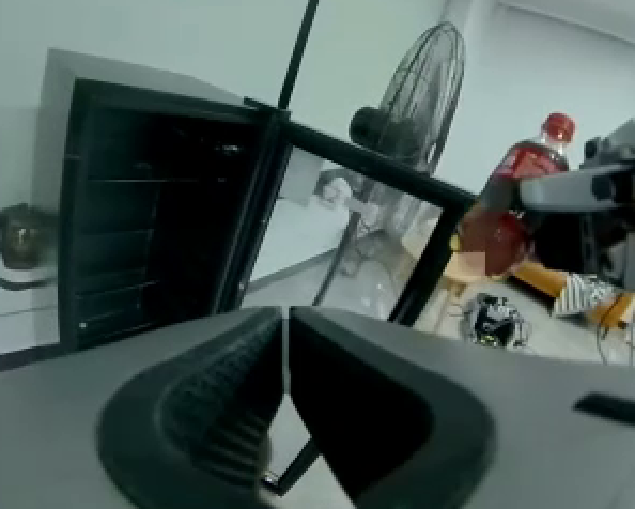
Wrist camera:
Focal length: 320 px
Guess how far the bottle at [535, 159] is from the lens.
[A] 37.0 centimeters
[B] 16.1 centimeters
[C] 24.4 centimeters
C
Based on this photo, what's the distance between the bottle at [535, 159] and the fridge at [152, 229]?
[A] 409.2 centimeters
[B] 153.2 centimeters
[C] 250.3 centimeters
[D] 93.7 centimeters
D
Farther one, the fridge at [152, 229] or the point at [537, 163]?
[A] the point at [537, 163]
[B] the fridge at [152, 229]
B
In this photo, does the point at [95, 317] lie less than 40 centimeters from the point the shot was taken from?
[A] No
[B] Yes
A
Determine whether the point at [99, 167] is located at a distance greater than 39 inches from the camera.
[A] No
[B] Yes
A
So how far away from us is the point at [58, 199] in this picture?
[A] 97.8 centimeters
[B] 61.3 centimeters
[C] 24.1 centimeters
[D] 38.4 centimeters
D
